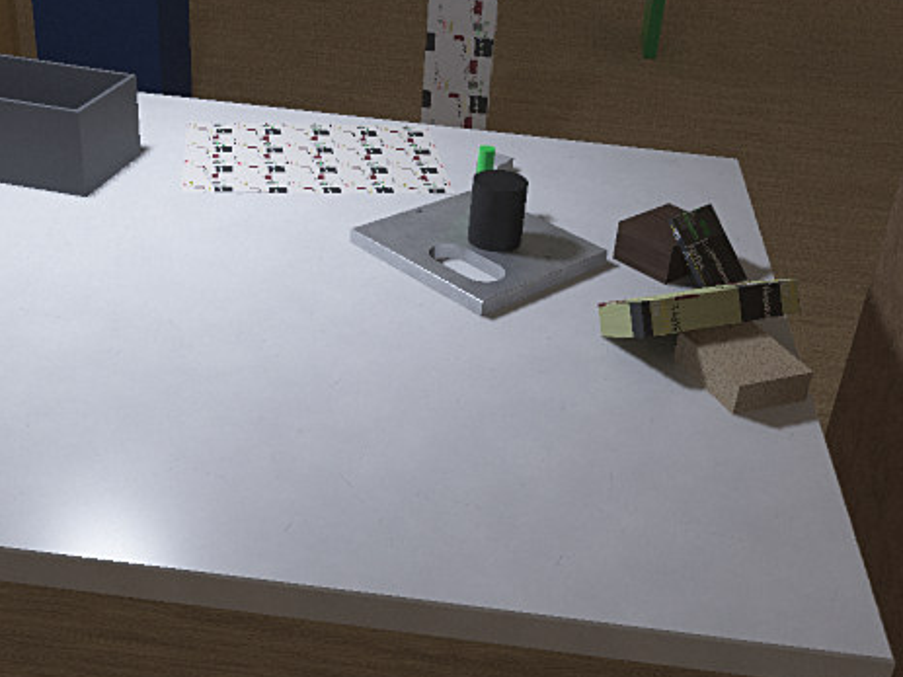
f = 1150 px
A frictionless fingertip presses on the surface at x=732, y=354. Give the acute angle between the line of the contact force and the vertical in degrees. ~0 degrees.
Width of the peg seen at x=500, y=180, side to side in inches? ~2.1 inches.
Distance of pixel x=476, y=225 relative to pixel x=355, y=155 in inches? ~11.4 inches.
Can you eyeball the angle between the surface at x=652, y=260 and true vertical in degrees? ~0 degrees.
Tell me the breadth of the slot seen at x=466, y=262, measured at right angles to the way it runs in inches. ~1.7 inches.
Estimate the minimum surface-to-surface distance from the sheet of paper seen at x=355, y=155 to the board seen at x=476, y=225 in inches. ~1.1 inches.
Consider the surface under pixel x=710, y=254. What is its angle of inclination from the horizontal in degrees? ~45 degrees.
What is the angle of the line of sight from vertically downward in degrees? ~59 degrees.
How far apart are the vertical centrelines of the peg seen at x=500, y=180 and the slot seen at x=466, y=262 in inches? ~2.4 inches.
